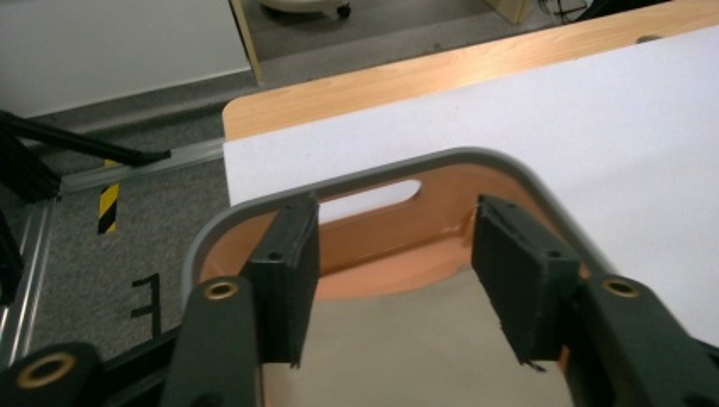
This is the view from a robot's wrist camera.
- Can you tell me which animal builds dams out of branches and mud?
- The beaver
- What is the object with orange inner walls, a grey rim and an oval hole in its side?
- A plastic bin or tray
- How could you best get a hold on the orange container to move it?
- Grip its rim or handle hole
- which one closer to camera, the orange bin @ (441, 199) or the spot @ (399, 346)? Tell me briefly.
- The spot @ (399, 346), by the look of it.
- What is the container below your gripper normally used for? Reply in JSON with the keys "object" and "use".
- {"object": "container", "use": "holding, storing or carrying items"}
